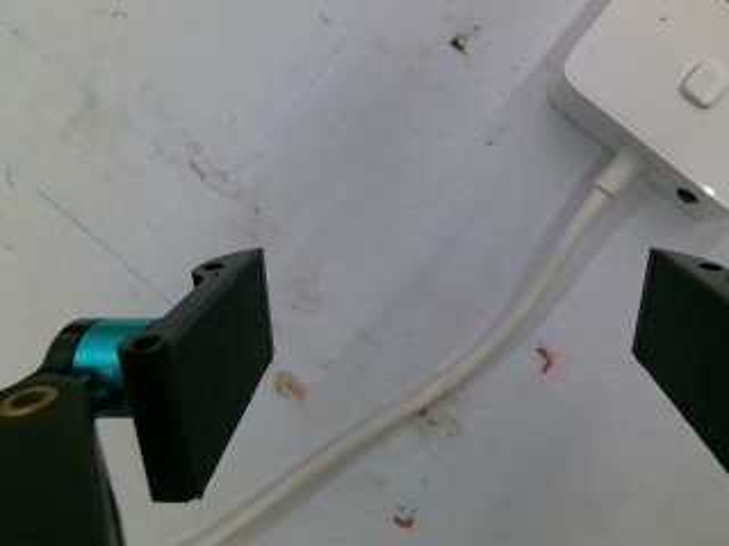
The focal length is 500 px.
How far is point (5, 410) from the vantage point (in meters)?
0.066

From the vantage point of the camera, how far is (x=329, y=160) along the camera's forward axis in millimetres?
215

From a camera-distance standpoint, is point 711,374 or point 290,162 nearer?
point 711,374

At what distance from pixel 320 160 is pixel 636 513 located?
203mm

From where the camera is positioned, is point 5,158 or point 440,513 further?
point 5,158

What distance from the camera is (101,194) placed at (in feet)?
0.784

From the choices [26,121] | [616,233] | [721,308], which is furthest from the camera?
[26,121]

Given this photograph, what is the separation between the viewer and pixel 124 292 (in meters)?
0.241

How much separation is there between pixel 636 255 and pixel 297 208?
0.144 meters

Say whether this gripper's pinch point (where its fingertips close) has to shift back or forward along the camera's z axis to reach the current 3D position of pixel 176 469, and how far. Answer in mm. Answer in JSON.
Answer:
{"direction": "back", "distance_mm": 35}

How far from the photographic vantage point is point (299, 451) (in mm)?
228

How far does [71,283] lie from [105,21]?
0.396 ft

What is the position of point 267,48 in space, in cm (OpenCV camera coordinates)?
(-4.1, -9.7, 21.7)

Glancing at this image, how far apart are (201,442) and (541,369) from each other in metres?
0.159

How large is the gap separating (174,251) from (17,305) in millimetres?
87

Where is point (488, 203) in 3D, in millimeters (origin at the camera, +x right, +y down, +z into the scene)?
(52, -29, 202)

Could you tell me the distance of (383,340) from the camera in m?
0.216

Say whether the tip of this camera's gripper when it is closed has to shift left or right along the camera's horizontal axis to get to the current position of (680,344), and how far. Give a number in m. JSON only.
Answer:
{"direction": "right", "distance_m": 0.041}

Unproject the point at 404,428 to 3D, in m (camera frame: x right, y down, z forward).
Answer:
(0.018, 0.069, 0.217)

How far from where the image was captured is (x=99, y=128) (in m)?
0.237

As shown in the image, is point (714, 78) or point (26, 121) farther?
point (26, 121)

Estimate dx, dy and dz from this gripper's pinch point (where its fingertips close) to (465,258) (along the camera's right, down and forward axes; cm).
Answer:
(2.3, -1.4, 9.4)

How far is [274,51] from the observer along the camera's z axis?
217mm

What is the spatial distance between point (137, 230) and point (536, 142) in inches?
7.15

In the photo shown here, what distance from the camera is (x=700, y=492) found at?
0.632ft

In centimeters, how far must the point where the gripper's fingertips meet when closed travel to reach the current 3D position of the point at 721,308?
5.3

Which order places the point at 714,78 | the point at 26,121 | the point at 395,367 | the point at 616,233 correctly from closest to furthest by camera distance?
the point at 714,78 < the point at 616,233 < the point at 395,367 < the point at 26,121
